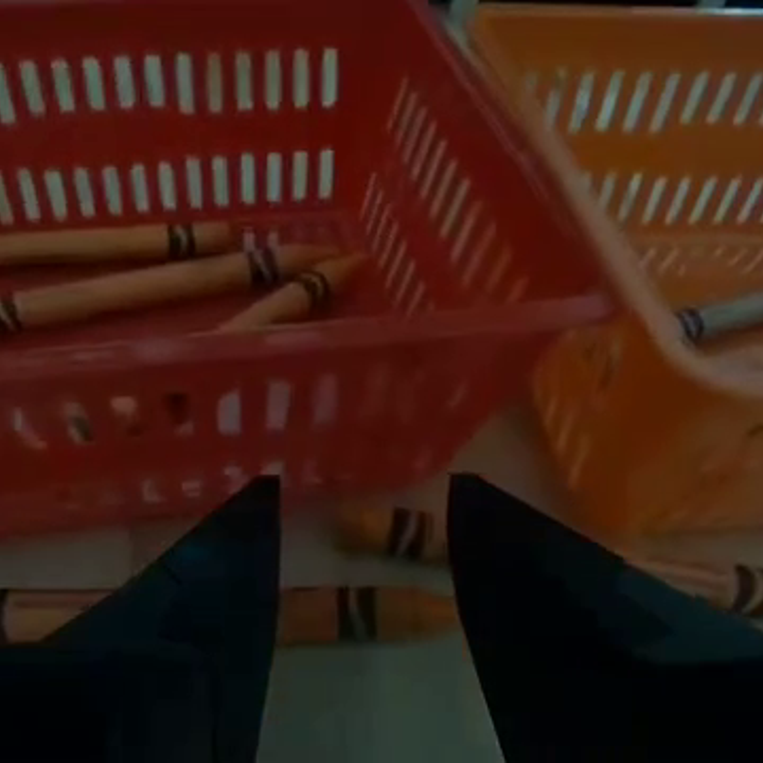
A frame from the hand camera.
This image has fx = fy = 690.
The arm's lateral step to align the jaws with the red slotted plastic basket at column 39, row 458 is 49 millimetres left.
